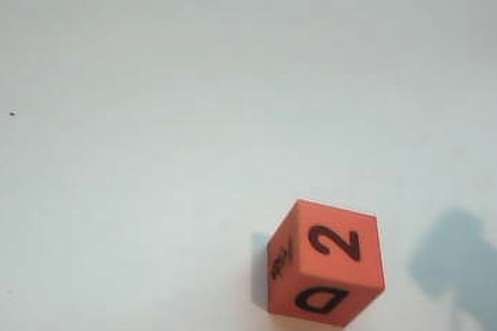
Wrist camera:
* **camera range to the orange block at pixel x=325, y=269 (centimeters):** 35.0
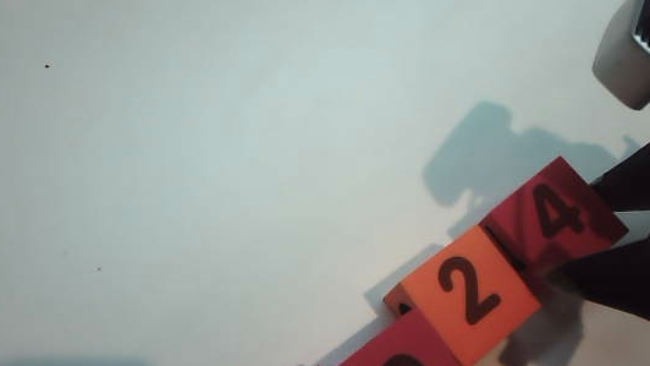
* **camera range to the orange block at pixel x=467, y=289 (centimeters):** 26.7
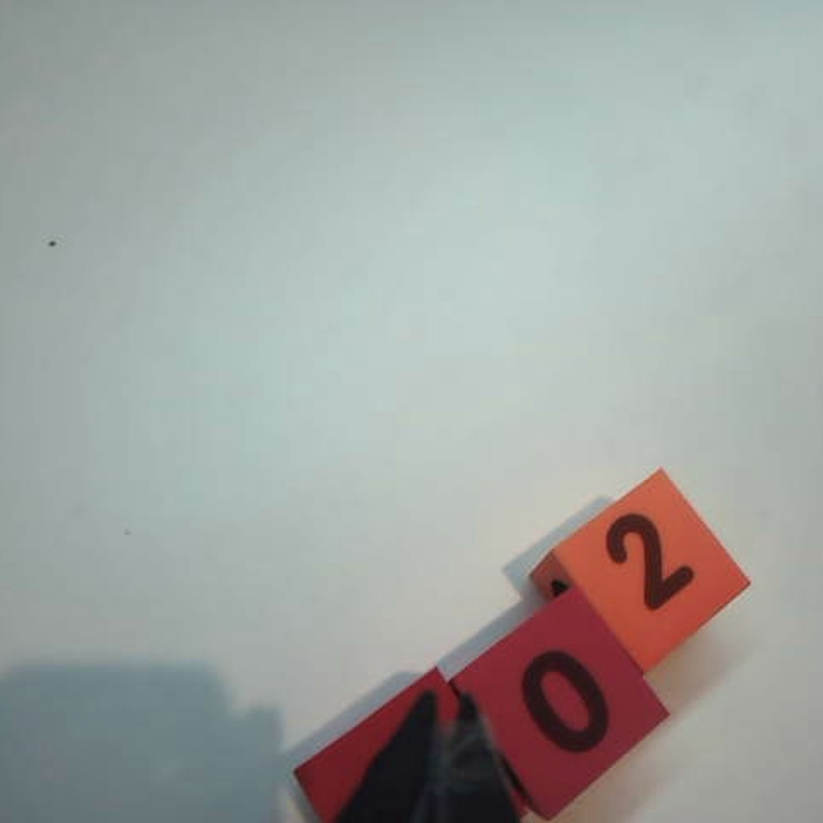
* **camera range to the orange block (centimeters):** 26.4
